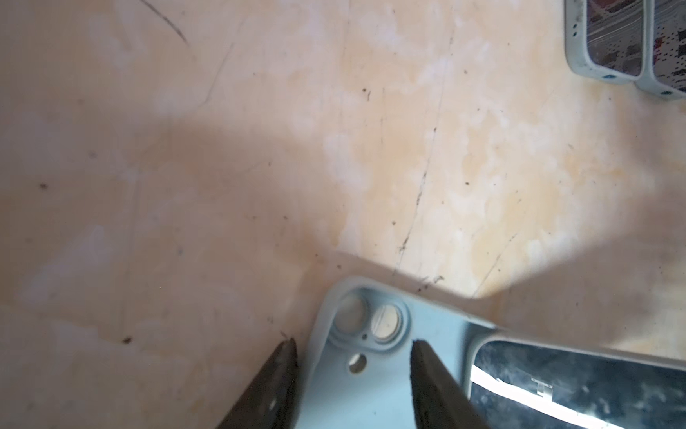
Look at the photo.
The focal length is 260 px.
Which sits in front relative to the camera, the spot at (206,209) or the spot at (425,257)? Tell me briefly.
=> That would be the spot at (206,209).
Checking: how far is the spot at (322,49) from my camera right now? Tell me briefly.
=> I'd say 10.2 centimetres.
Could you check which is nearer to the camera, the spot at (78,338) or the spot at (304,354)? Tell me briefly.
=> The spot at (78,338), it seems.
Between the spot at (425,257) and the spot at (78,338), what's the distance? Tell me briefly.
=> About 12.2 centimetres apart.
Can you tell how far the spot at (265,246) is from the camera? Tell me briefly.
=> The camera is 9.7 centimetres from the spot at (265,246).
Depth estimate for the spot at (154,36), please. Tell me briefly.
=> Close to 8.3 centimetres.
